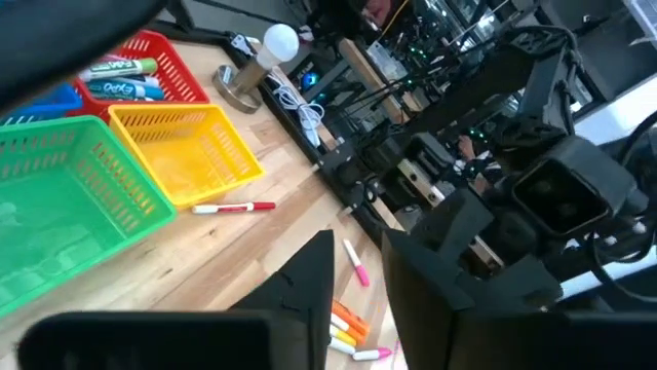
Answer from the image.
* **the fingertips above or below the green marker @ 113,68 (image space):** below
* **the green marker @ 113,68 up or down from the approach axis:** up
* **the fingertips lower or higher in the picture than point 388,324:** higher
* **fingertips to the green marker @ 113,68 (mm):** 384
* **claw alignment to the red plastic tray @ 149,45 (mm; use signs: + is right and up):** (-244, +83)
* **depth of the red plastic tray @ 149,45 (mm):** 422
